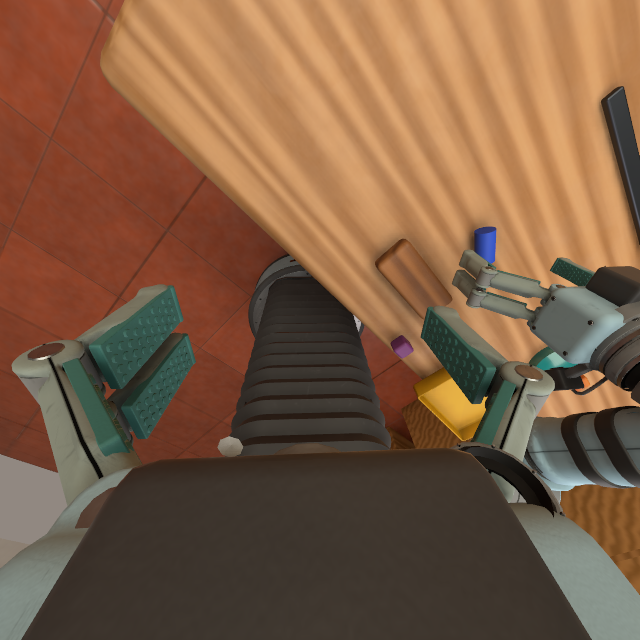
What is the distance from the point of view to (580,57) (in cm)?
29.9

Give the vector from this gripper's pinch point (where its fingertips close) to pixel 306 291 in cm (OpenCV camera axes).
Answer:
(-4.0, -10.0, 76.4)

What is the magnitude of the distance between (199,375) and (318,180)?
1.497 metres

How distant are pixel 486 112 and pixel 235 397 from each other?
1.716 m

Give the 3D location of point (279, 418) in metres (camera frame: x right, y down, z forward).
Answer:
(-0.071, 0.172, 0.454)

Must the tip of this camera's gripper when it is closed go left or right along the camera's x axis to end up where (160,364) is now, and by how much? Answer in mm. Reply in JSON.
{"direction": "left", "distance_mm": 61}

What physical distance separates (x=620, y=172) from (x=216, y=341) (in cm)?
149.4

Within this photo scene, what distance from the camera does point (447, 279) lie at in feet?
1.443

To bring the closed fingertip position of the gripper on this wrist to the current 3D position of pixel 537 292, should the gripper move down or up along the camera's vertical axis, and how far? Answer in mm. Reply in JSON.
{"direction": "up", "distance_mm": 28}

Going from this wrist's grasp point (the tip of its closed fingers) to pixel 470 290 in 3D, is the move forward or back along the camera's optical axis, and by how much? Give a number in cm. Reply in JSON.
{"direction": "forward", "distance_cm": 16.1}

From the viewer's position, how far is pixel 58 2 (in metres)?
0.767

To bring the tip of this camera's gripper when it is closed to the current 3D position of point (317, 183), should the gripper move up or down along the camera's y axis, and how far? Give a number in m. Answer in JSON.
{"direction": "up", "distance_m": 0.189}

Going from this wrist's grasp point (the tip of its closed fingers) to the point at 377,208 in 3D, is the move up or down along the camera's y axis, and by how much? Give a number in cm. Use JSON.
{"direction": "up", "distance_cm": 16.3}

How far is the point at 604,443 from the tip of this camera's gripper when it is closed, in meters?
0.276

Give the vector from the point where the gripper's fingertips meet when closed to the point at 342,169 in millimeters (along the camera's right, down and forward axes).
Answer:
(37, -203, 215)

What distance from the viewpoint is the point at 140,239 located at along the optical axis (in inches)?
44.48

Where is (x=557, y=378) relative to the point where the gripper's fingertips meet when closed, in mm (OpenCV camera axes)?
(249, 58, 132)

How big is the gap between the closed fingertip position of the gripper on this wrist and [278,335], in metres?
0.547

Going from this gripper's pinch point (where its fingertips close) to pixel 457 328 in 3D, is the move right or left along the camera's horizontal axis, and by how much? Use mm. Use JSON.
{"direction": "right", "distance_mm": 65}

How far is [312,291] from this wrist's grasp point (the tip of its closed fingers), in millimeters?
771
